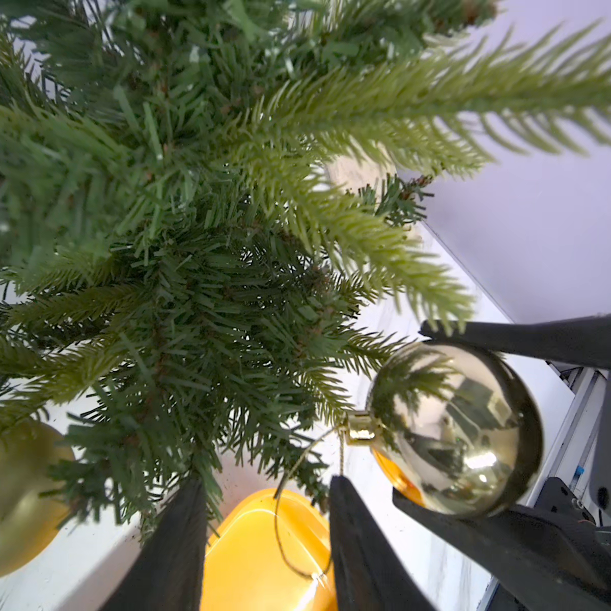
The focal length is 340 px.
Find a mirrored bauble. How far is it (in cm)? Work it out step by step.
Location: (457, 428)
Edge pixels: (401, 490), (507, 367)
Apparent size = √((507 - 401)² + (490 - 367)²) = 162 px
Physical size ≈ 5.4 cm
Distance = focal length × physical size / apparent size = 340 × 5.4 / 162 = 11.3 cm
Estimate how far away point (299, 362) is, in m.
0.143
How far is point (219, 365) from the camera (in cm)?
14.2
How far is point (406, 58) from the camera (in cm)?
8.3
